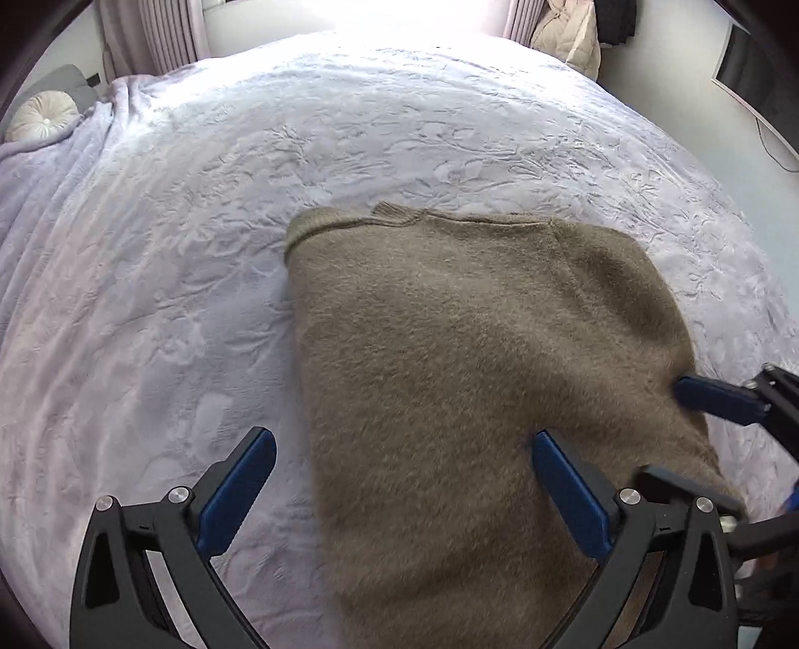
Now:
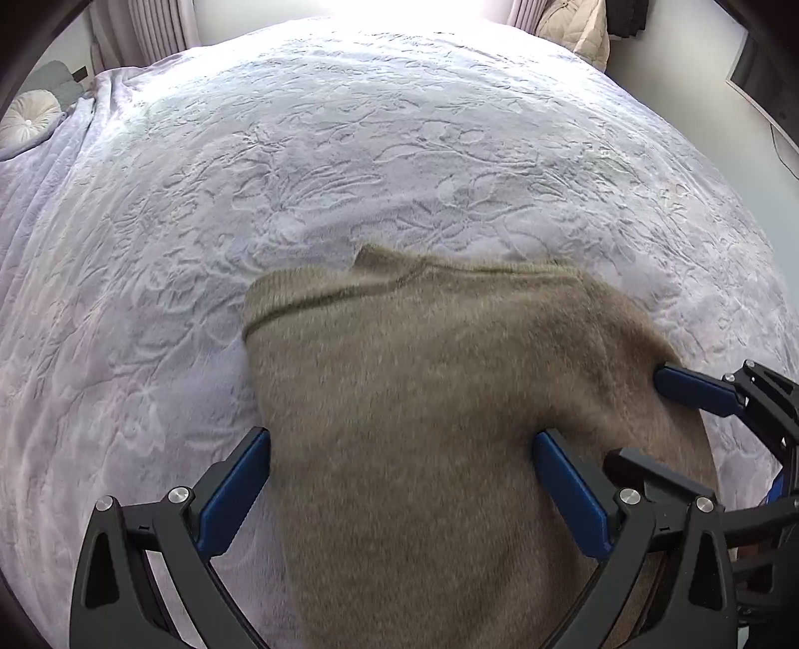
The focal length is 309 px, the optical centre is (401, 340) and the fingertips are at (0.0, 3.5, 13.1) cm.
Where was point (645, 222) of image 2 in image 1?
[614, 197]
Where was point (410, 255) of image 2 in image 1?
[417, 204]
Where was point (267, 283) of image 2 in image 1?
[304, 216]
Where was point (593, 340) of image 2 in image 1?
[558, 268]
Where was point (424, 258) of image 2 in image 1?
[425, 209]
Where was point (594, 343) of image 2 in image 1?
[560, 270]
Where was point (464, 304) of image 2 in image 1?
[453, 242]
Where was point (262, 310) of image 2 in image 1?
[301, 232]
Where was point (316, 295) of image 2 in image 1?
[344, 220]
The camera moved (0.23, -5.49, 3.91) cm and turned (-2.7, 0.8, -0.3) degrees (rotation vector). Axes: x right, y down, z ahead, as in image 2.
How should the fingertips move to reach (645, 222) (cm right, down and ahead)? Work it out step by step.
In image 1: (614, 197)
Lens distortion: too large to triangulate
Depth by eye: about 19.4 cm
Right of the camera: about 21.6 cm
Down from the camera: about -10.4 cm
Offset = (right, down, depth) - fingertips = (21.6, -10.4, 19.4) - (0.0, 3.5, 13.1) = (21.6, -13.9, 6.3) cm
Between the fingers? no
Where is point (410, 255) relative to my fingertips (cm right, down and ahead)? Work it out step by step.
In image 1: (417, 204)
Lens distortion: too large to triangulate
Depth by eye: about 13.6 cm
Right of the camera = (x - centre x) * depth / focal length = (410 - 401) * 13.6 / 309 = 0.4 cm
Down from the camera = (y - centre y) * depth / focal length = (255 - 340) * 13.6 / 309 = -3.7 cm
Offset = (right, down, depth) - fingertips = (0.4, -3.7, 13.6) - (0.0, 3.5, 13.1) = (0.4, -7.2, 0.5) cm
Between the fingers? no
